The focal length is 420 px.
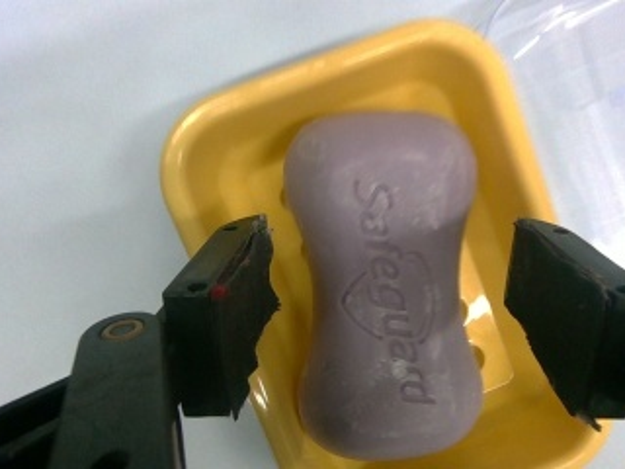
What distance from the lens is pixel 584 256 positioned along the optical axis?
2.98 inches

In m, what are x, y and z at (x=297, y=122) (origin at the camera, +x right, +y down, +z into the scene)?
(-0.004, -0.033, 0.126)

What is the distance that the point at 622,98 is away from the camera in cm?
13.9

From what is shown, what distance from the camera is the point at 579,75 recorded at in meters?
0.139

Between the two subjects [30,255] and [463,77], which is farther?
[30,255]

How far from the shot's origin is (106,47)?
0.141m

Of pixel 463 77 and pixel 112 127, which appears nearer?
pixel 463 77

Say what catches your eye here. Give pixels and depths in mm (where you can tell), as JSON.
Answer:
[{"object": "clear plastic lid", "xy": [622, 126]}, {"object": "yellow soap dish", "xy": [202, 167], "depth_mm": 115}, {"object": "purple soap bar", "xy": [387, 284], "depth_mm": 107}]

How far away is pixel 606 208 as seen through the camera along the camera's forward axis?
14.2 cm

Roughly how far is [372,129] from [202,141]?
0.043 metres

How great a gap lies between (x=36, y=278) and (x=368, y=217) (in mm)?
114

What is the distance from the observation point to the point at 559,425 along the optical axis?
0.410 feet

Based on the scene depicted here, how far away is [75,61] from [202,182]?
0.068 meters

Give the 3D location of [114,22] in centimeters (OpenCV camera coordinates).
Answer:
(-6.3, -6.8, 14.1)

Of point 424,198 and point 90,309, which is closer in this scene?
point 424,198

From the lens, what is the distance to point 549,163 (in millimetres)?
141

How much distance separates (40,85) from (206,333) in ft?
0.387

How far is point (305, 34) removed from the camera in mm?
140
